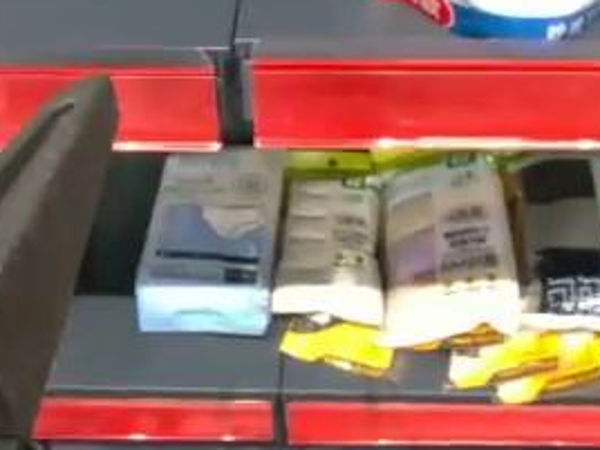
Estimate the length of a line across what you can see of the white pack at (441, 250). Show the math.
True size ≈ 12.0 cm
Endpoints: (383, 250), (513, 250)
Apparent size = 513 − 383 = 130 px
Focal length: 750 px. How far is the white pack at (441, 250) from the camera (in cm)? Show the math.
Distance = focal length × true size / apparent size = 750 × 12.0 / 130 = 69.2 cm
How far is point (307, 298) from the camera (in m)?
0.655
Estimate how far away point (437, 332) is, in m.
0.625
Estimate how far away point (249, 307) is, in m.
0.655
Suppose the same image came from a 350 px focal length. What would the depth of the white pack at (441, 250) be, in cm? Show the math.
Distance = focal length × true size / apparent size = 350 × 12.0 / 130 = 32.3 cm
